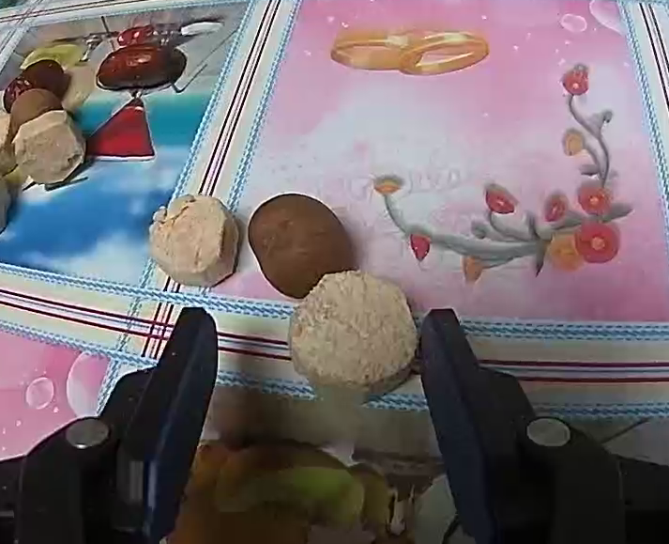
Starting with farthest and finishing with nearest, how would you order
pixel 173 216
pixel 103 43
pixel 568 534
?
pixel 103 43 > pixel 173 216 > pixel 568 534

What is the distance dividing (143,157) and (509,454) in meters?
0.151

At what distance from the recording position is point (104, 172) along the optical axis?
182 millimetres

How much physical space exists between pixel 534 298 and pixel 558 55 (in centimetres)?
8.8

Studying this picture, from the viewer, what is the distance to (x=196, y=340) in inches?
4.31

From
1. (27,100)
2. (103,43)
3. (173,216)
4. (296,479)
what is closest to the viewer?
(296,479)

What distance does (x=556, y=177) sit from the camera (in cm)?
15.1

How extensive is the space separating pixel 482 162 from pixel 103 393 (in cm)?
12.2

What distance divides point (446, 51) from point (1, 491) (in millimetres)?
176

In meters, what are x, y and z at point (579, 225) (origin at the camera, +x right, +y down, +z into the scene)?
(0.065, -0.010, 0.143)

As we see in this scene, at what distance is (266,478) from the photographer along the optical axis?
0.417 ft

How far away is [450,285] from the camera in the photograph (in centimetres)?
14.3

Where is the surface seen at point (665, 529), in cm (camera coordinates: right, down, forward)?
(4.8, 4.0, 7.0)

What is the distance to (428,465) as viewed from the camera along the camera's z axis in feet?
0.403

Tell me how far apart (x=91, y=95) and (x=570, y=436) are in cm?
20.3

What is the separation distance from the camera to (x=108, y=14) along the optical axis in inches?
9.01

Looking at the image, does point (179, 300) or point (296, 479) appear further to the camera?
point (179, 300)

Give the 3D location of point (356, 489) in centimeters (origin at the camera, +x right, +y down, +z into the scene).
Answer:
(0.5, 4.9, 12.3)

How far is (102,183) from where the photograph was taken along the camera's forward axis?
180 mm

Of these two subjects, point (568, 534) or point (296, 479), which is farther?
point (296, 479)

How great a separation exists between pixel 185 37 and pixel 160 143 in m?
0.055

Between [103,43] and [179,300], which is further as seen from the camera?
[103,43]

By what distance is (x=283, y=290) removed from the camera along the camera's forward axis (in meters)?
0.143
